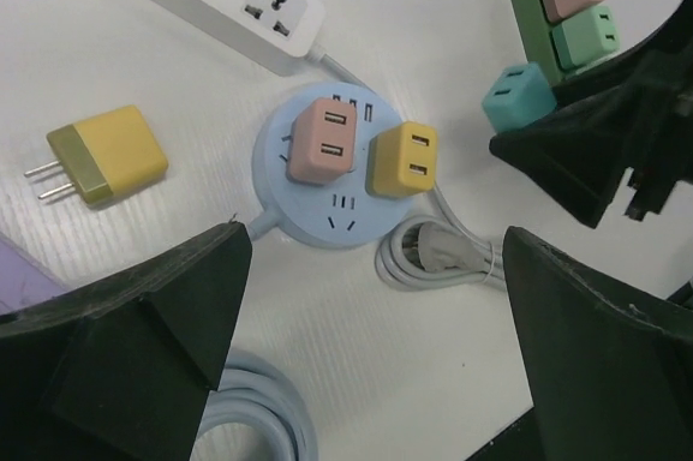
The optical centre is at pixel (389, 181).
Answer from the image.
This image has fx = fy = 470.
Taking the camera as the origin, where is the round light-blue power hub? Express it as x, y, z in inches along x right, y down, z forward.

-1.3, 0.8, 11.5

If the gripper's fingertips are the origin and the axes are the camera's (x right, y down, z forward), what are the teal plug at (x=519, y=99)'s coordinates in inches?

3.2, -2.5, 4.9

